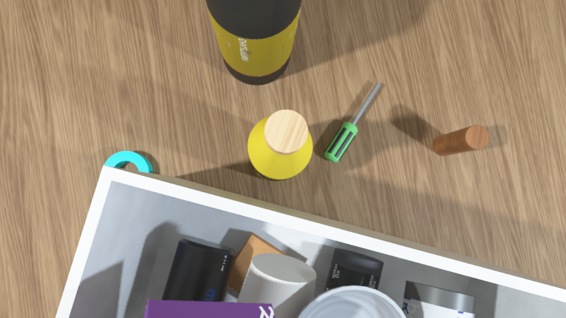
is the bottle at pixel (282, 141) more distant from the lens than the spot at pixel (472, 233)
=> No
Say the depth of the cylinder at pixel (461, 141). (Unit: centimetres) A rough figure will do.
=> Roughly 44 cm
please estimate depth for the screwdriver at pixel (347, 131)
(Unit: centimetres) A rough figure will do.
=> Roughly 49 cm
